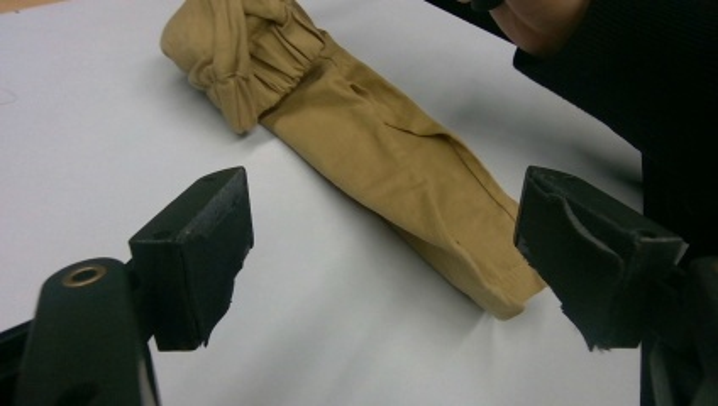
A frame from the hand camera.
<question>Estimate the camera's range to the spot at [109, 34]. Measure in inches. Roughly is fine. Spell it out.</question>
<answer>twelve inches</answer>
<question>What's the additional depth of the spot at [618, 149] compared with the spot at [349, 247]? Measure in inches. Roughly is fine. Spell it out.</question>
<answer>six inches</answer>
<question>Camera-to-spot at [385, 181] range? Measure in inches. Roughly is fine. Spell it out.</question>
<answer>nine inches</answer>
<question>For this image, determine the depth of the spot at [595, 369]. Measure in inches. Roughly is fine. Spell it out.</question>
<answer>eight inches</answer>
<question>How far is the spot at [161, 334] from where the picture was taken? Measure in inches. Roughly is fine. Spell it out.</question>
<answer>three inches</answer>
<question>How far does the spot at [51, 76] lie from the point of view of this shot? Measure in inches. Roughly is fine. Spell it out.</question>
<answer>ten inches</answer>
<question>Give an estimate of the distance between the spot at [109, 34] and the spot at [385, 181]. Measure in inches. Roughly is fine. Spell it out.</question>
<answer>ten inches</answer>
